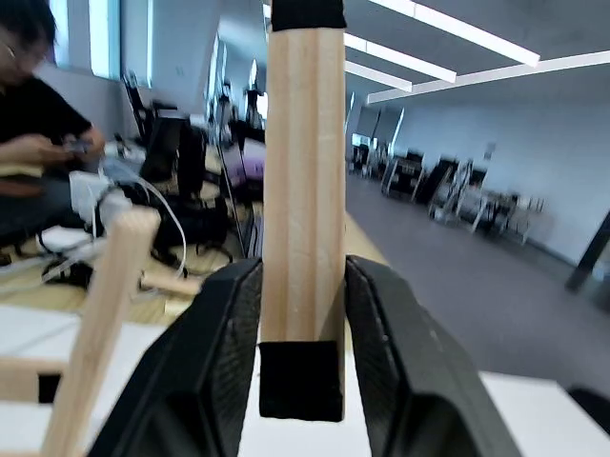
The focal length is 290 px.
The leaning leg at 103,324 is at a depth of 0.165 metres.
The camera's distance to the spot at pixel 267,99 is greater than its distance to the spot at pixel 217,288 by 0.029 metres.
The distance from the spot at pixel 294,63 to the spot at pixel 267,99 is 0.017 metres.
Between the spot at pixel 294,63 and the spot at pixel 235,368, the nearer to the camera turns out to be the spot at pixel 235,368.
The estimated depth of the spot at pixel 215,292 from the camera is 0.074 metres.
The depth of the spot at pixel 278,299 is 0.096 metres.
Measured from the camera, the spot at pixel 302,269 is 0.097 metres away.
